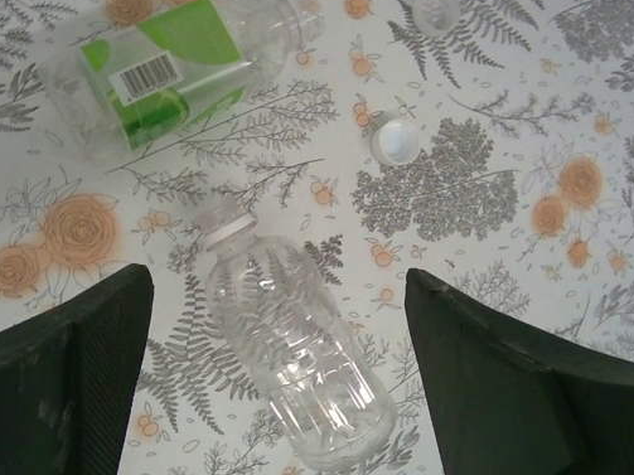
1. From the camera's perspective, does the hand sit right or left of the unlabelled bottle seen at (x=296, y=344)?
left
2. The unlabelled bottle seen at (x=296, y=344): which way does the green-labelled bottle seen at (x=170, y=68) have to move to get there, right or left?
right
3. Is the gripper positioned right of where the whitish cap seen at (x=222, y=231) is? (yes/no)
Yes
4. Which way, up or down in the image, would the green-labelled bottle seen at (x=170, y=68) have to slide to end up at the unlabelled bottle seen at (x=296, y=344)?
down
